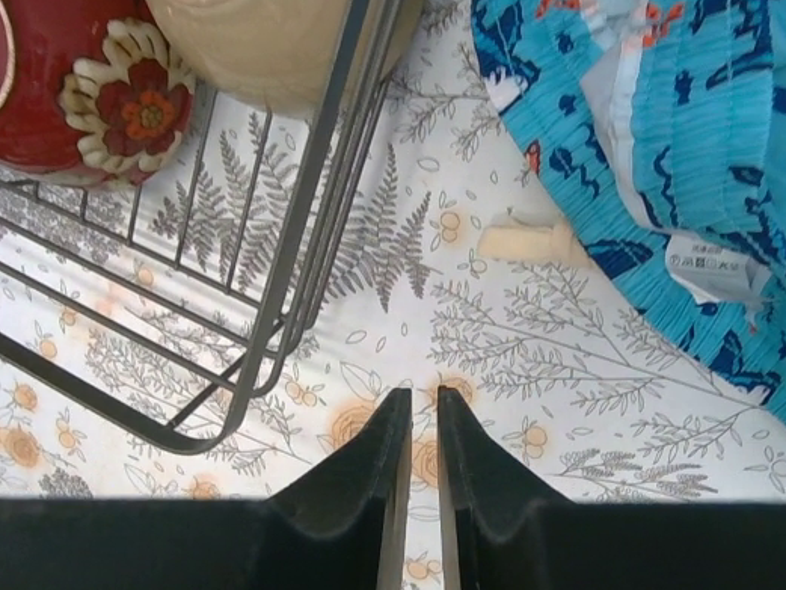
- The gripper must shift which way to line up with the rack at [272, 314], left or right?
- left
- How far are the pincers' tips from the red bowl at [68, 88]? A rough figure will do.
- The red bowl is 0.19 m away.
- Estimate depth: the rack. A rough figure will do.
- Somewhere near 0.18 m.
